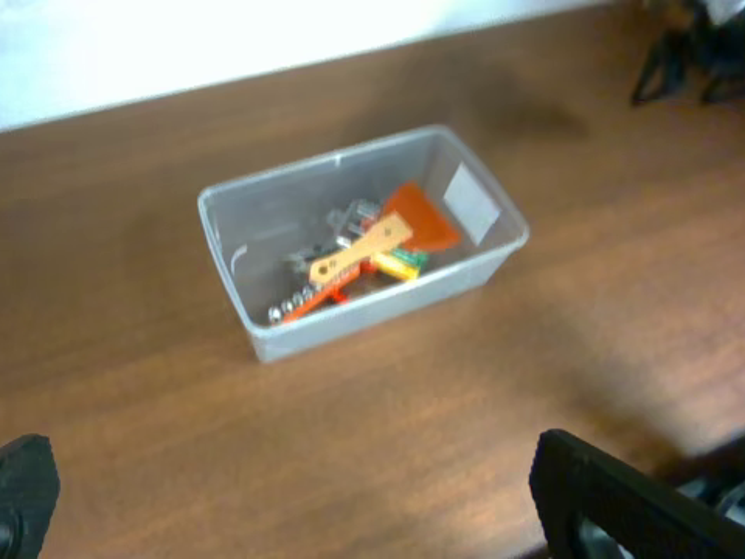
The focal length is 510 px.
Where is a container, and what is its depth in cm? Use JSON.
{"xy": [263, 210], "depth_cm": 58.8}
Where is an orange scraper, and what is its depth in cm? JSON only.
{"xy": [412, 227], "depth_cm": 57.5}
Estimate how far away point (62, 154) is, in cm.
69.5
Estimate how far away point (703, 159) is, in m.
0.729
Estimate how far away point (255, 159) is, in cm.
70.0
